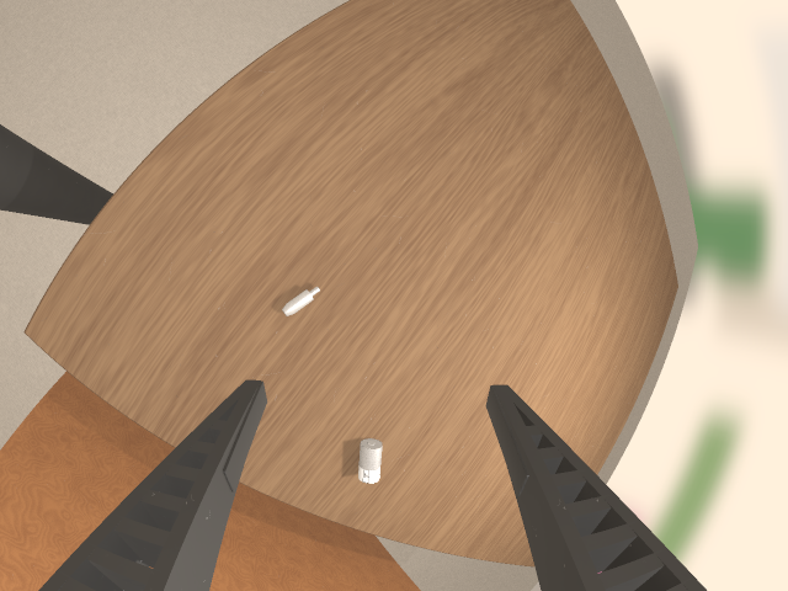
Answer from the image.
does the gripper need to shift left to line up with the plug
Write 1 for yes and 0 for no.
=> 1
does the gripper need to shift left to line up with the battery
Write 1 for yes and 0 for no.
=> 1
does the gripper need to shift left to line up with the spot at pixel (x=409, y=376)
Write 1 for yes and 0 for no.
=> 0
